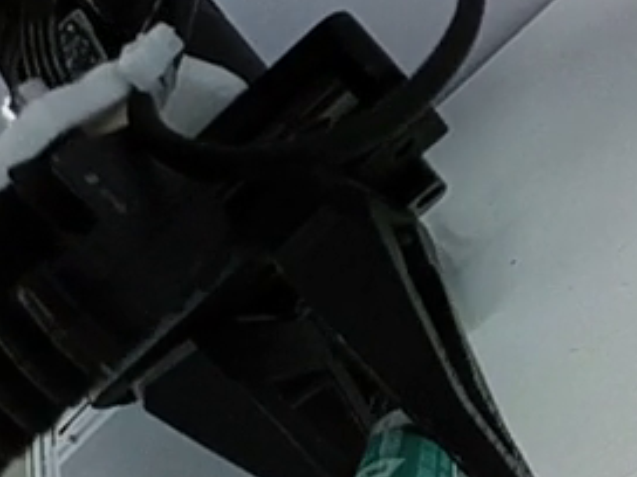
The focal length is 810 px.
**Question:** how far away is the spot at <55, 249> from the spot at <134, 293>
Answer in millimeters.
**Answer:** 10 millimeters

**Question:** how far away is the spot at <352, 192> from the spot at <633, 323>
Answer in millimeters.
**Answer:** 359 millimeters

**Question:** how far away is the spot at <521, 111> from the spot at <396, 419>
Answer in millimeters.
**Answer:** 461 millimeters

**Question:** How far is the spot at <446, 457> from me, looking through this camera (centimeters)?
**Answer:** 15.0 centimeters

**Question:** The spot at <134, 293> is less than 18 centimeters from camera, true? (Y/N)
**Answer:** Y

